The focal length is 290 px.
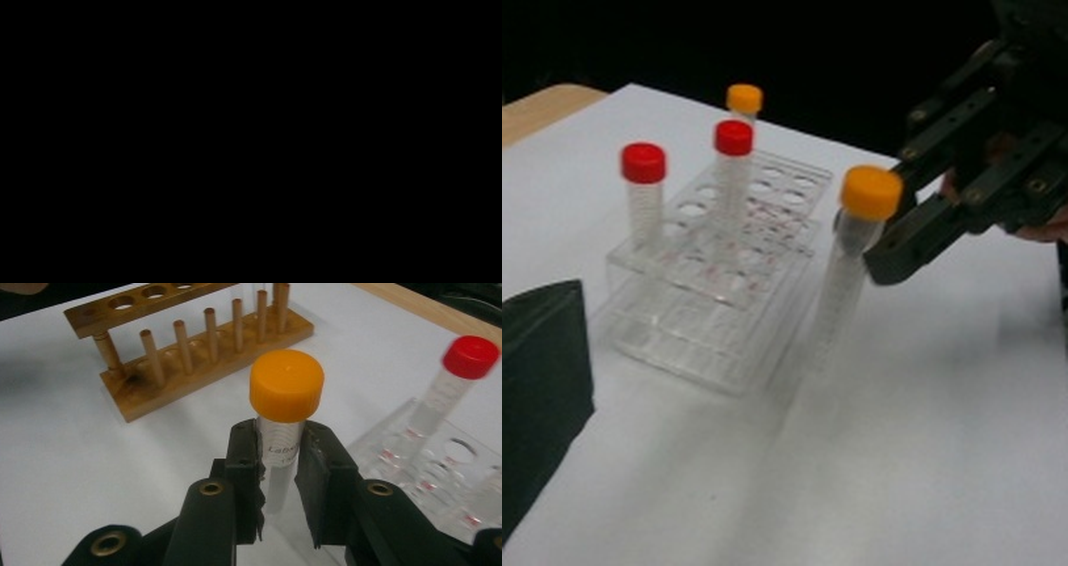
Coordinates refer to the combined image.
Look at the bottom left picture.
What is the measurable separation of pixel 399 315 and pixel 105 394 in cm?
37.9

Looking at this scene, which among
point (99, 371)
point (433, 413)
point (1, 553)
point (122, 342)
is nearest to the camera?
point (433, 413)

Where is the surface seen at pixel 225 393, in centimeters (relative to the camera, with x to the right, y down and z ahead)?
(-2.6, -3.2, 29.4)

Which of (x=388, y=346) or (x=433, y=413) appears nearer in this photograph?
(x=433, y=413)

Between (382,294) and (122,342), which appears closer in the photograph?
(122,342)

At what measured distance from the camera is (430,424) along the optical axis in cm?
16.5

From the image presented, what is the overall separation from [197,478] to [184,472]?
0.013m

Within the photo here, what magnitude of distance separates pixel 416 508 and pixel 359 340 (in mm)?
325

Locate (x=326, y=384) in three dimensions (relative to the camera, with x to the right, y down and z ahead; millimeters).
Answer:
(79, -42, 301)

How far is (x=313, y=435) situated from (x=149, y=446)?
199mm

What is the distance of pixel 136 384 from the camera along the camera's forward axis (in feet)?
0.925

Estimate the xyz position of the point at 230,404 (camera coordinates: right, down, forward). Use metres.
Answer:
(-0.020, -0.020, 0.285)

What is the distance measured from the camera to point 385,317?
0.381 metres

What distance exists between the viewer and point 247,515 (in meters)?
0.075

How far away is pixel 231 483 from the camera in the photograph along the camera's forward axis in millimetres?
72

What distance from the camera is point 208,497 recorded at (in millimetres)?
66

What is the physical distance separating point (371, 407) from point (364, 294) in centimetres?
23.0

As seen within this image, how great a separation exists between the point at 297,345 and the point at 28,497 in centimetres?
30.4

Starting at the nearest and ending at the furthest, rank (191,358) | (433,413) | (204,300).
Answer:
1. (433,413)
2. (191,358)
3. (204,300)

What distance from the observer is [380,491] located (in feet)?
0.228

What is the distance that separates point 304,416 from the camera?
69mm

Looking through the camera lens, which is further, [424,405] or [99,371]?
[99,371]

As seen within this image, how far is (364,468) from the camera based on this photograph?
15.7cm
